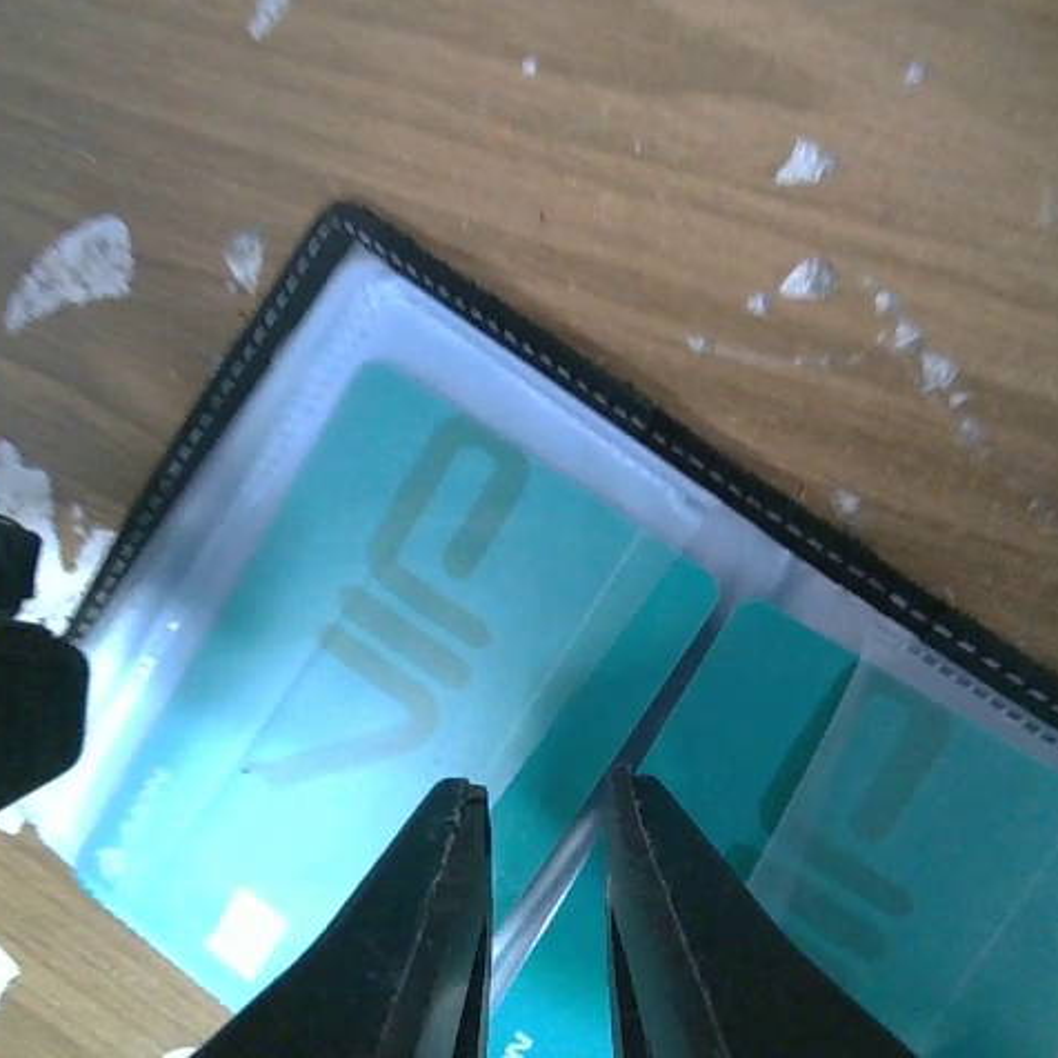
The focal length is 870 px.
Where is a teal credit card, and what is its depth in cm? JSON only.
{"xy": [443, 612], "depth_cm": 10.9}
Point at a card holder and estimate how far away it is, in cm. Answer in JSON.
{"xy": [423, 552], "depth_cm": 10.9}
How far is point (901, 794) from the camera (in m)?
0.098
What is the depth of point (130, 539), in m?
0.131
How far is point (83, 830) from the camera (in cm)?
12.3
